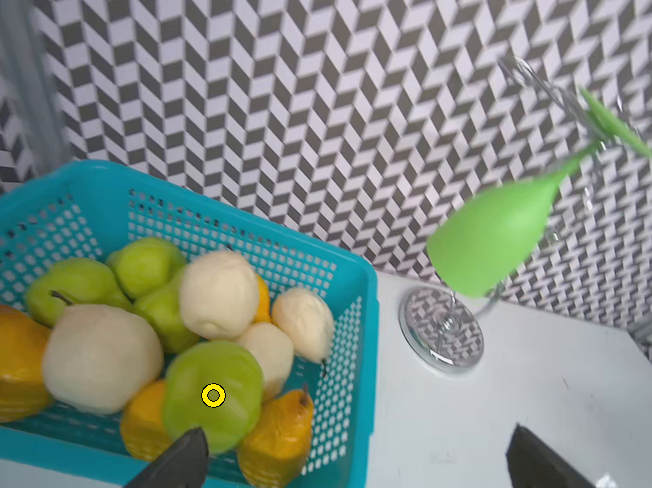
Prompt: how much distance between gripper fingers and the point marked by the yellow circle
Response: Roughly 15.1 cm.

